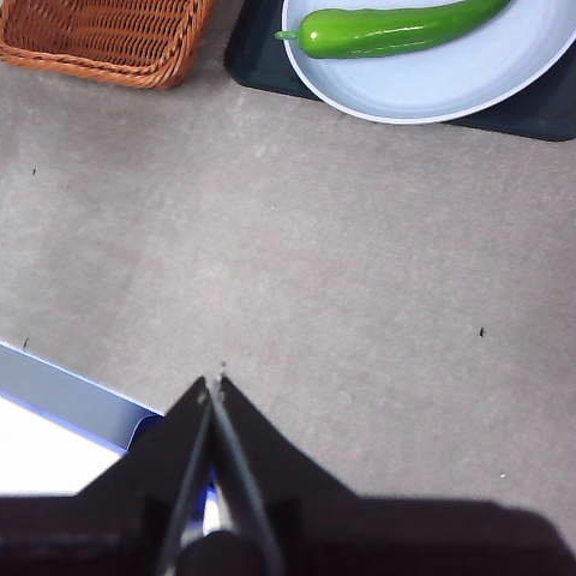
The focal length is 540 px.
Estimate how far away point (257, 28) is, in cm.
43.8
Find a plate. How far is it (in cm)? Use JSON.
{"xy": [443, 84], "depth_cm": 37.0}
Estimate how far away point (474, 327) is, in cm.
33.8
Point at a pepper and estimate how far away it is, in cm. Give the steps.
Pixel: (383, 29)
Edge pixels: (276, 37), (481, 25)
Size in pixels = sqrt((481 - 276)^2 + (37 - 25)^2) = 205 px
Real size ≈ 13.7 cm
Depth = focal length * real size / size in pixels = 540 * 13.7 / 205 = 36.1 cm
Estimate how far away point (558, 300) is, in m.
0.325
